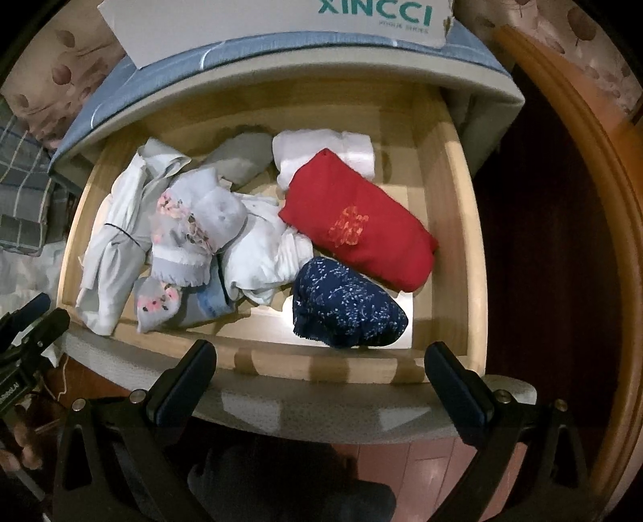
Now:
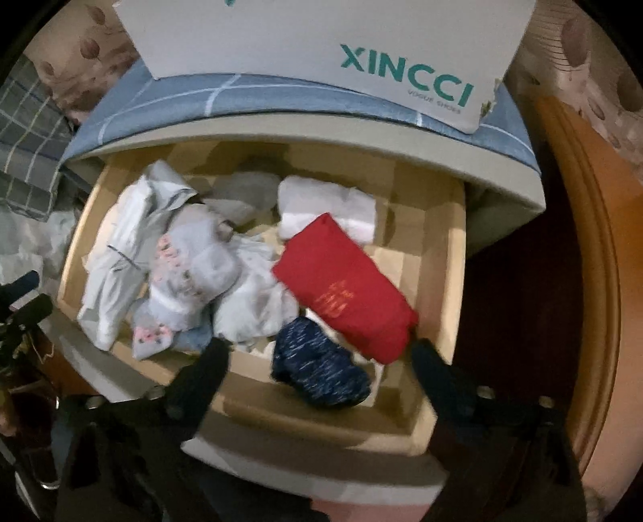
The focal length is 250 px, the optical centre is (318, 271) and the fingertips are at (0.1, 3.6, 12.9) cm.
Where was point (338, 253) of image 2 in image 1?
[343, 180]
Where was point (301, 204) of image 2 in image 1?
[297, 149]
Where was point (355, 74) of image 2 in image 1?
[332, 17]
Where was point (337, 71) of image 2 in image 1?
[315, 18]
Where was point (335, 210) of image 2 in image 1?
[332, 147]
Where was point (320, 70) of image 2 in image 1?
[300, 20]
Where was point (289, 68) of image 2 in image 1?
[270, 25]
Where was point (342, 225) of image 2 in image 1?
[342, 158]
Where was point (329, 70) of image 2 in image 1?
[308, 19]
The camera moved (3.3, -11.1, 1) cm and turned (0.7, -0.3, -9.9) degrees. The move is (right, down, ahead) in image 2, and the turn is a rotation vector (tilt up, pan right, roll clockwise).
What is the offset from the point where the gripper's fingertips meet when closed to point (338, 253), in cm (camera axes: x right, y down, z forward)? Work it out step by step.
Same point in image 1: (343, 180)
Lens distortion: too large to triangulate
Depth by eye ≈ 27.7 cm
Right of the camera = (x - centre x) × depth / focal length = (338 - 318) × 27.7 / 250 = 2.2 cm
Down from the camera = (y - centre y) × depth / focal length = (253 - 271) × 27.7 / 250 = -2.0 cm
Offset = (right, down, depth) - fingertips = (2.2, -2.0, 27.7) - (0.1, 3.6, 12.9) = (2.1, -5.6, 14.8) cm
Between the fingers? no
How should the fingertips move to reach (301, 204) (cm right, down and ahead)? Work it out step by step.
Same point in image 1: (297, 149)
Lens distortion: too large to triangulate
Depth by eye ≈ 30.7 cm
Right of the camera ≈ -2.1 cm
Down from the camera ≈ -8.5 cm
Offset = (right, down, depth) - fingertips = (-2.1, -8.5, 30.7) - (0.1, 3.6, 12.9) = (-2.2, -12.1, 17.8) cm
Between the fingers? no
